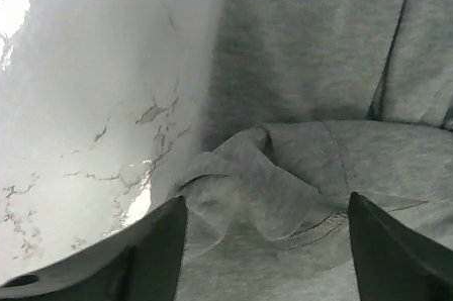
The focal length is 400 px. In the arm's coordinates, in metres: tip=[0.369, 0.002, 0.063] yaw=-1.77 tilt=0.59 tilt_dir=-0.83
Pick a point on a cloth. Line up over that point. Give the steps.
Cloth: at (398, 48)
Spot straight below the gripper: (257, 195)
Offset right in the image ≈ 0.076 m
Offset up in the image ≈ 0.050 m
Image right, in the arm's axes = (cos(yaw), sin(yaw)) = (cos(-1.77), sin(-1.77)) = (-0.198, -0.980)
Image up, in the arm's axes = (-sin(yaw), cos(yaw)) = (0.980, -0.198)
Move = offset right × image right + offset up × image up = 0.076 × (-0.198, -0.980) + 0.050 × (0.980, -0.198) = (0.034, -0.084) m
New position = tip + move = (0.369, 0.002) + (0.034, -0.084) = (0.403, -0.082) m
Distance to move = √(0.034² + (-0.084)²) = 0.091 m
Lined up before the move (within 0.02 m)? 0.091 ≥ 0.02, so no
